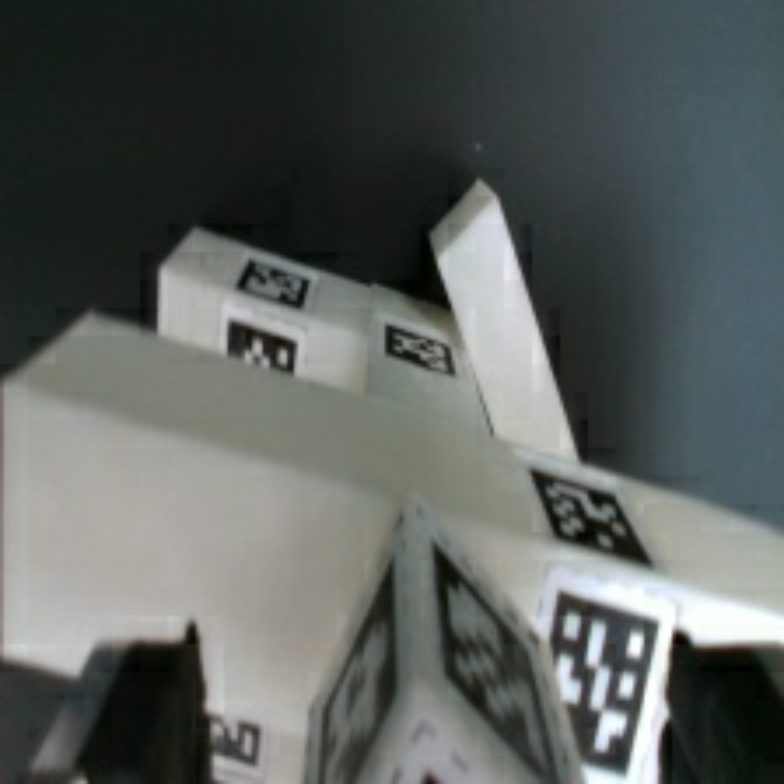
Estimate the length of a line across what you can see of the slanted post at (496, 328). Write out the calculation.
Actual span ≈ 2.1 cm
Endpoints: (463, 339), (533, 317)
Span in pixels = √((533 − 463)² + (339 − 317)²) = 73 px
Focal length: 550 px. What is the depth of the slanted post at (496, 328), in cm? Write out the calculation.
Depth = focal length × actual span ÷ span in pixels = 550 × 2.1 ÷ 73 = 15.8 cm
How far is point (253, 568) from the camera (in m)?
0.097
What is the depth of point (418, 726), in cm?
6.2
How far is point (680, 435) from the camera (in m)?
0.206
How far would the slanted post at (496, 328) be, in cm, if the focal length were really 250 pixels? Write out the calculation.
Depth = focal length × actual span ÷ span in pixels = 250 × 2.1 ÷ 73 = 7.2 cm
